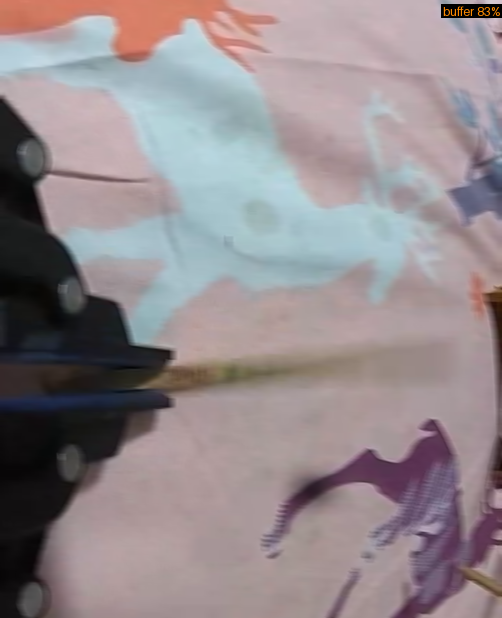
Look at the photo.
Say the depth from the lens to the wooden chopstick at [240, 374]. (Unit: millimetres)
147
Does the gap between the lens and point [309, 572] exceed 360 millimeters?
No
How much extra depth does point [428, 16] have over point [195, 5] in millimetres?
111
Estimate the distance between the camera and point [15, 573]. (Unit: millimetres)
60
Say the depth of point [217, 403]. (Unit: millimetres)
142
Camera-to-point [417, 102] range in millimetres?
224
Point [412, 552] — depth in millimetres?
205
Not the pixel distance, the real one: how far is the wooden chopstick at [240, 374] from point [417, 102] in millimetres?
190
